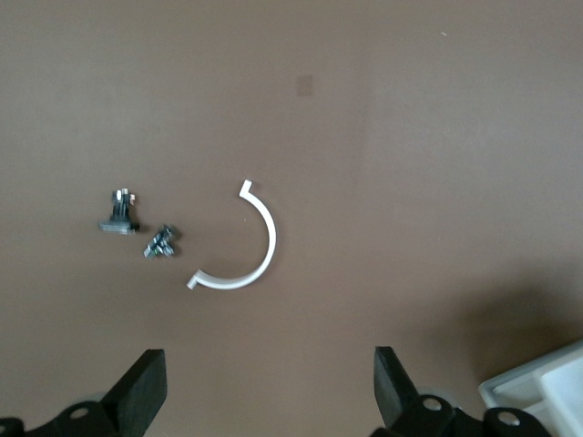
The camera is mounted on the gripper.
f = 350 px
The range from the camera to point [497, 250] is 558 mm.
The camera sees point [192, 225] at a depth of 566 mm.
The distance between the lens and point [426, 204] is 550 mm.
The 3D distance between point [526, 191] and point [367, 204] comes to 245 mm.
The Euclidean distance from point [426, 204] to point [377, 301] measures 175 mm.
